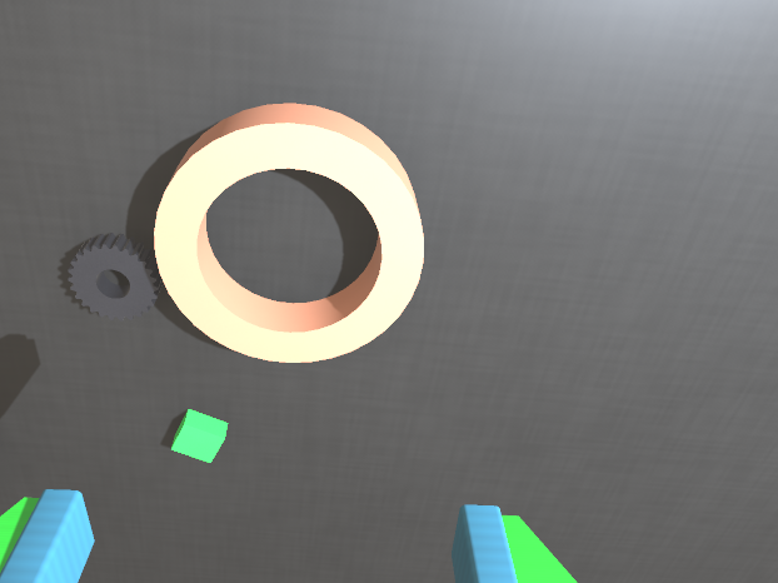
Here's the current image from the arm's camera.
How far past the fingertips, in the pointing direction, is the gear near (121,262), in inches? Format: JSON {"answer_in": 7.1}
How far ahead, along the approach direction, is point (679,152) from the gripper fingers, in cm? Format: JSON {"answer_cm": 19.5}
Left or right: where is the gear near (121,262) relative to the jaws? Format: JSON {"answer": "left"}
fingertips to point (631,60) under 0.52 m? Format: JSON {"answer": true}
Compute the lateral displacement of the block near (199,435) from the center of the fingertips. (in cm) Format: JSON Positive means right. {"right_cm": -6.4}
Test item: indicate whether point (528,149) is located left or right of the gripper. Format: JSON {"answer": "right"}
